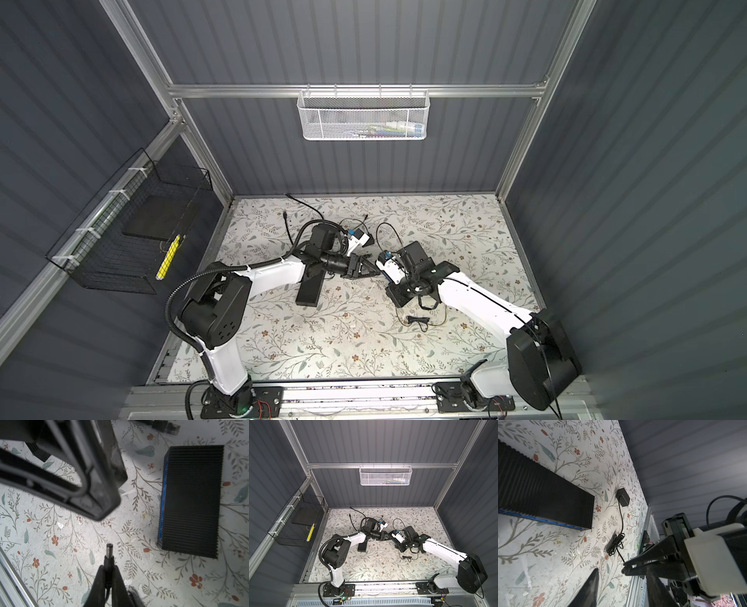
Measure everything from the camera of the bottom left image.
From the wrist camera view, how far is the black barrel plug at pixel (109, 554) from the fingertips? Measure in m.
0.018 meters
